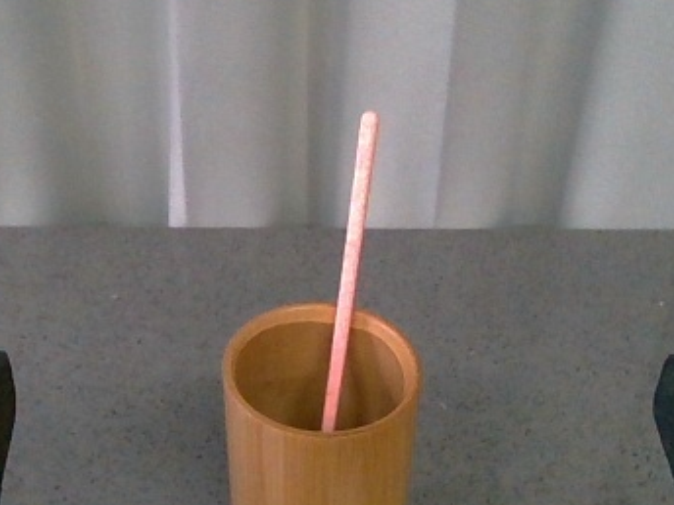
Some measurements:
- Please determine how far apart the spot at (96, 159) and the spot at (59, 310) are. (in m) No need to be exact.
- approx 0.16m
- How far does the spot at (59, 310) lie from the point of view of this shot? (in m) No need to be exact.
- 0.56m or so.
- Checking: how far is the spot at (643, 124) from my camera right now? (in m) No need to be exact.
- Approximately 0.64m.
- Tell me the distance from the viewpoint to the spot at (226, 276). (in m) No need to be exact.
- Depth: 0.61m.
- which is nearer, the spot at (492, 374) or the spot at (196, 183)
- Closer: the spot at (492, 374)
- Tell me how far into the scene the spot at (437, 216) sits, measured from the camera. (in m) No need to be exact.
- That's 0.67m.
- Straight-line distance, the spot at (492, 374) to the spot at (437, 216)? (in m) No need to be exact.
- I get 0.18m.
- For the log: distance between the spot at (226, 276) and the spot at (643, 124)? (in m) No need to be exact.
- About 0.35m.
